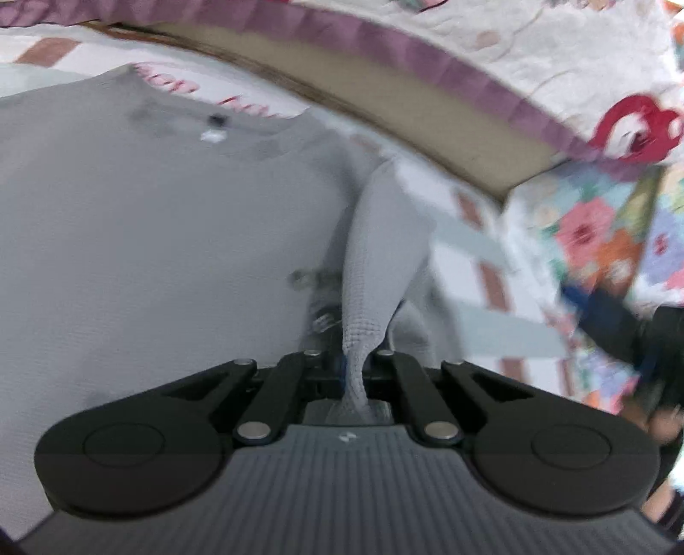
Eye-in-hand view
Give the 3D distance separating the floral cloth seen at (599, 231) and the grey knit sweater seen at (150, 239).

My estimate is 0.716 m.

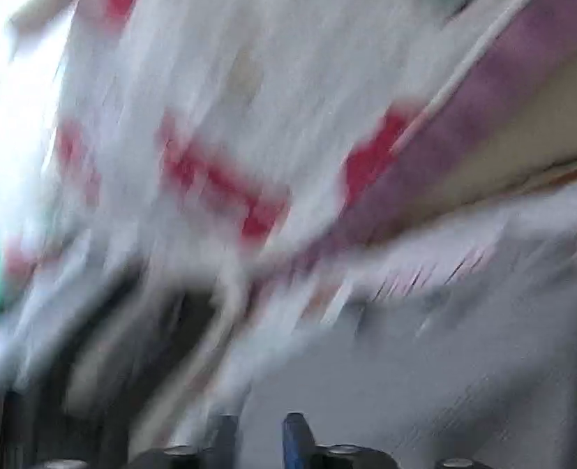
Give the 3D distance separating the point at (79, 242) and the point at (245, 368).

My estimate is 0.320 m.

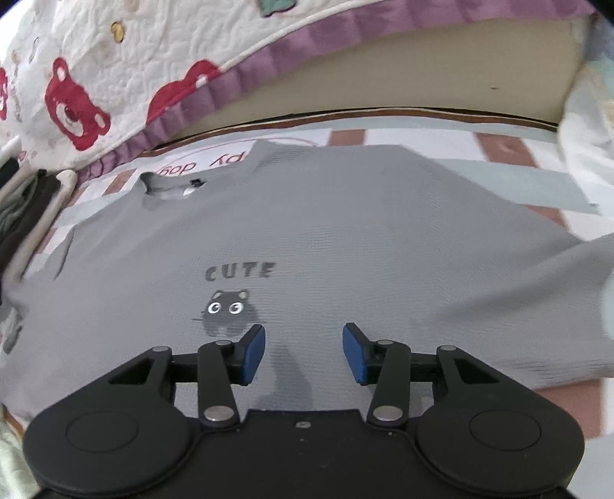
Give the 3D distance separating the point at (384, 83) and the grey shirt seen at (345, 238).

My estimate is 0.238 m.

